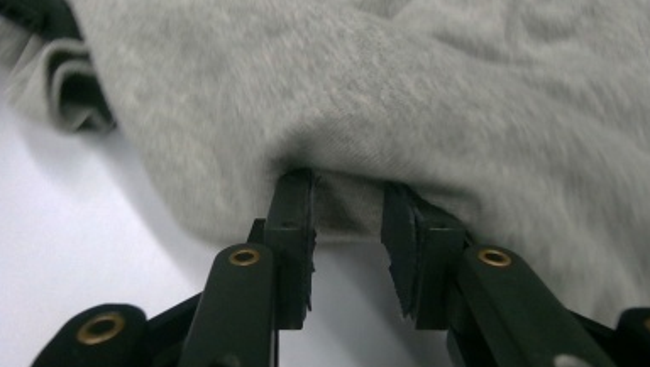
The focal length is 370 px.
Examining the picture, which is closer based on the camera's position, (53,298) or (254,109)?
(254,109)

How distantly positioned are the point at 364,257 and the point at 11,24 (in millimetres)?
200

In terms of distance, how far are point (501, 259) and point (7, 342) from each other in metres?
0.178

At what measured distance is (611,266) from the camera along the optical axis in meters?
0.097

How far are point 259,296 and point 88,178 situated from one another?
0.151m

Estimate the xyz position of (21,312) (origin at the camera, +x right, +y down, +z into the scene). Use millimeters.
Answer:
(-123, 52, 145)

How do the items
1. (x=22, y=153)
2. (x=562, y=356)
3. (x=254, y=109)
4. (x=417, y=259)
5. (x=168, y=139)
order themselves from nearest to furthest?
1. (x=562, y=356)
2. (x=417, y=259)
3. (x=254, y=109)
4. (x=168, y=139)
5. (x=22, y=153)

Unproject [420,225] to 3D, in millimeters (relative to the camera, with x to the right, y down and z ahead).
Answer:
(21, 9, 79)

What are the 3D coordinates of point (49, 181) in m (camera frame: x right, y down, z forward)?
(-0.131, -0.001, 0.172)

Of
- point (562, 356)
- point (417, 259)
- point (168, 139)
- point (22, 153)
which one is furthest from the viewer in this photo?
point (22, 153)

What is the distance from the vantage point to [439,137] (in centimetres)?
9.1

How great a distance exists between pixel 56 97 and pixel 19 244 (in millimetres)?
68

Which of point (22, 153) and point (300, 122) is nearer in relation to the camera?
point (300, 122)

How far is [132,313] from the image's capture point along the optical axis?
0.060 metres

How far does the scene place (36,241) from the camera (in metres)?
0.159

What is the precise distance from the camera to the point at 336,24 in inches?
4.17

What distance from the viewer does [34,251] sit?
0.514ft

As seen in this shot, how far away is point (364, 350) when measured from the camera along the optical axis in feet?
0.423

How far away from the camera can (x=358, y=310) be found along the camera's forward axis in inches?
5.33

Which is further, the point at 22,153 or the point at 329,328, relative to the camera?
the point at 22,153

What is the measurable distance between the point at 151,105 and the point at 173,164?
2.3 centimetres

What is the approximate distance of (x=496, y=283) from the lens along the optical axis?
65 mm

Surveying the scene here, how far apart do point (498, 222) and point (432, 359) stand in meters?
0.064
